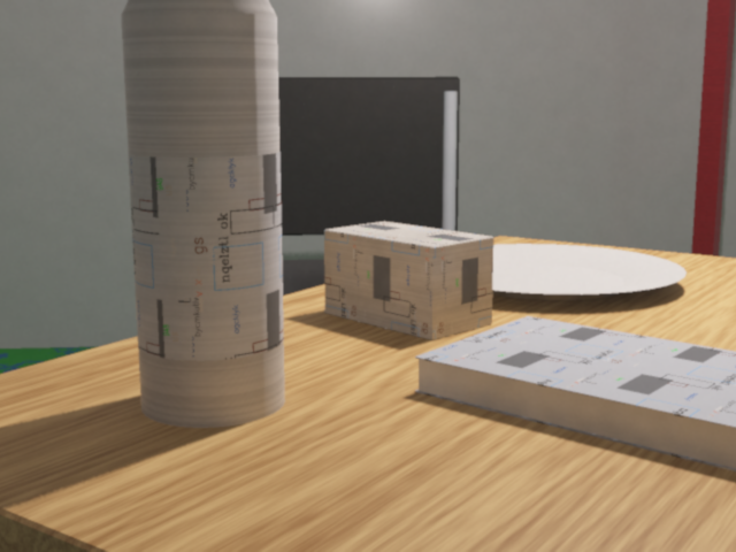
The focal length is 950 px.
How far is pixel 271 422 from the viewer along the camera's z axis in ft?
1.822

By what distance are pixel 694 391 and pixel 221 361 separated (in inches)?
10.55

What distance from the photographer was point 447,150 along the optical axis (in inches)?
79.52

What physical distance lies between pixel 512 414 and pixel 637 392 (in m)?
0.075

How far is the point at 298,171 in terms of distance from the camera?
2020 mm

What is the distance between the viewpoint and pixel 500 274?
973 millimetres

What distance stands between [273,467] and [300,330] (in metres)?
0.281

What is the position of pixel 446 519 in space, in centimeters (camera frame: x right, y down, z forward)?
(3.6, 11.0, 43.0)

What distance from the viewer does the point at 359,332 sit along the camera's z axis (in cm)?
75.8

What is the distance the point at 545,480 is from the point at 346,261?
14.00 inches

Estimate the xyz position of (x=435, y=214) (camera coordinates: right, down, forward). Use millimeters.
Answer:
(146, -133, 2057)

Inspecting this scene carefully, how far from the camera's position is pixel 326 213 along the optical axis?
6.696 feet

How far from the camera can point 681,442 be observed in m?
0.500

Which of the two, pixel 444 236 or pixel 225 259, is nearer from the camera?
pixel 225 259

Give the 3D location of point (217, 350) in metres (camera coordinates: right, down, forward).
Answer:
(-0.085, 0.042, 0.540)

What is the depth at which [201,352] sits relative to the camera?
53.9 centimetres

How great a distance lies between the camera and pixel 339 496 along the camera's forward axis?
17.91 inches

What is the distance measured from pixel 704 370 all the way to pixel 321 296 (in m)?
0.406

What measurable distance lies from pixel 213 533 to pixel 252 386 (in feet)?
0.473
